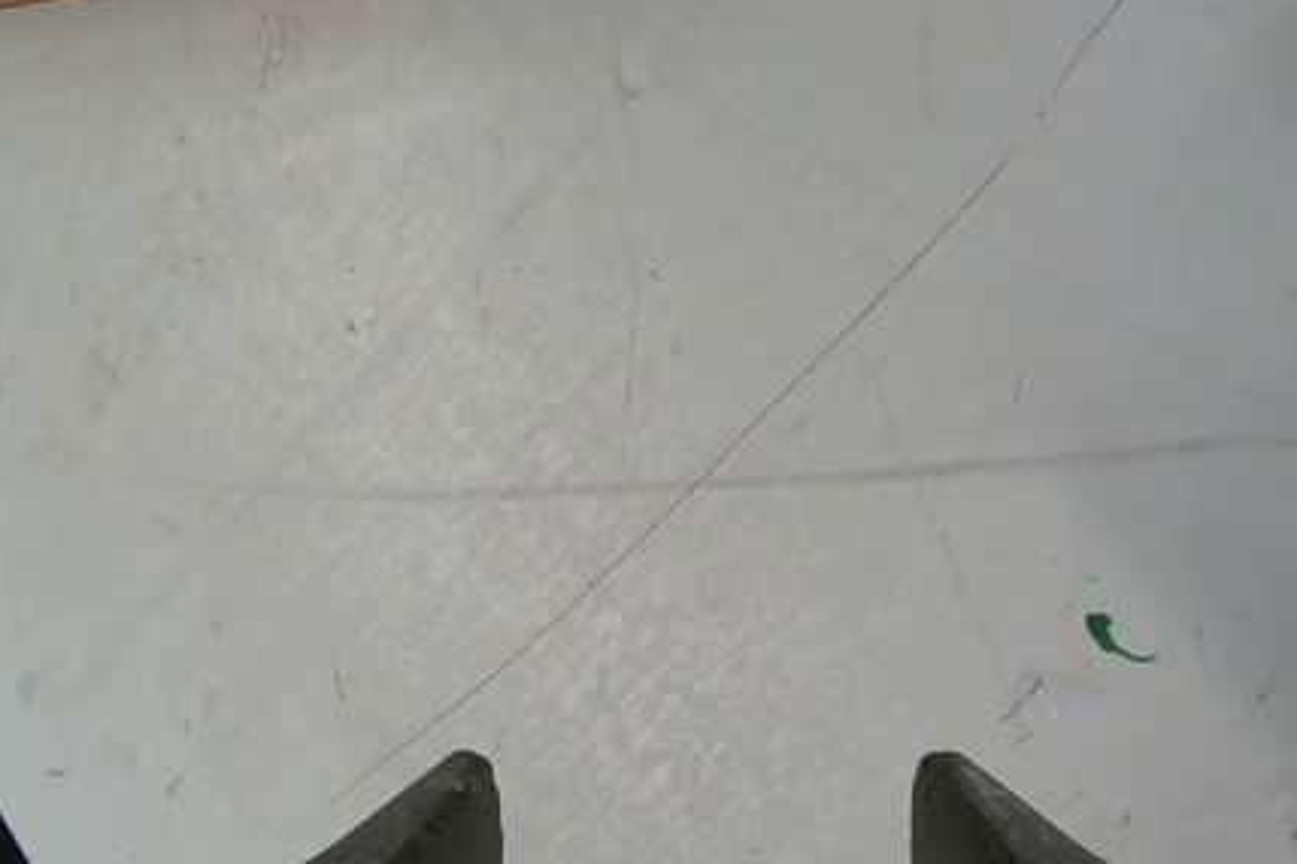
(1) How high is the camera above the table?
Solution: About 22.0 cm.
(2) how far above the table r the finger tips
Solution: About 8.8 cm.
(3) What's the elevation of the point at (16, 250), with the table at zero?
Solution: About 0.0 cm.
